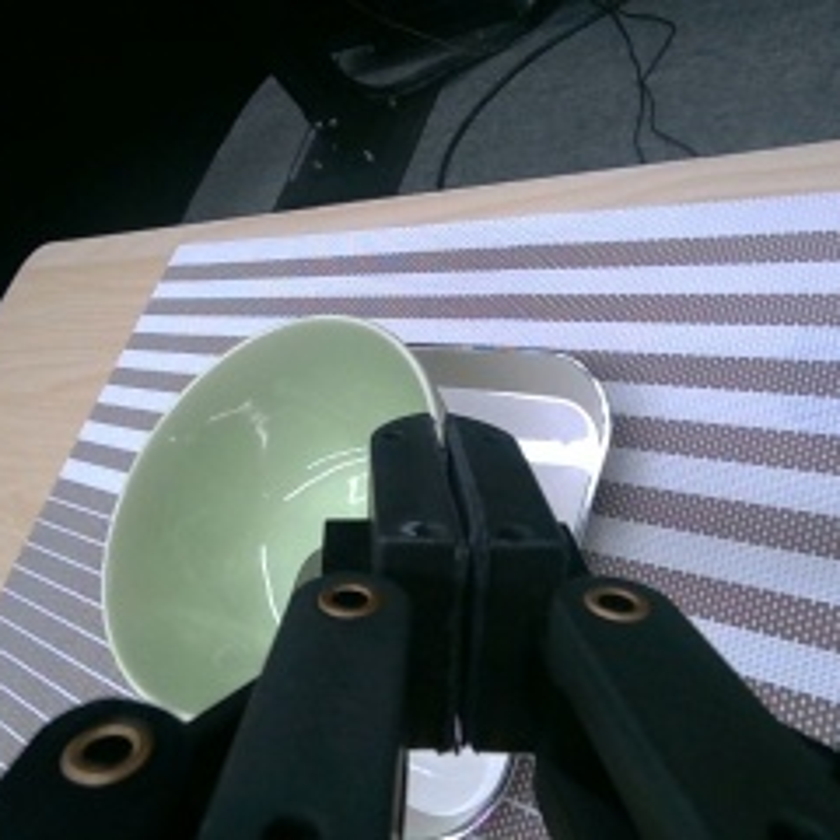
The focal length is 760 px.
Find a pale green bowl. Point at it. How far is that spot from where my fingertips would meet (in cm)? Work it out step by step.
Where the fingertips would meet: at (419, 464), depth ≈ 11.2 cm
Pale green bowl: at (250, 470), depth ≈ 27.2 cm
Ahead = object depth − fingertip depth = 27.2 − 11.2 = 16.0 cm
Right of the fingertips ≈ -4.8 cm
Down from the fingertips ≈ 1.2 cm
Straight-line distance = √(ahead² + right² + down²) = √(16.0² + (-4.8)² + 1.2²) = 16.7 cm
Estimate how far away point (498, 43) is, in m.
1.574
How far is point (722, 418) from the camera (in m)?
0.223
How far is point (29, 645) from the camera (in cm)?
35.9
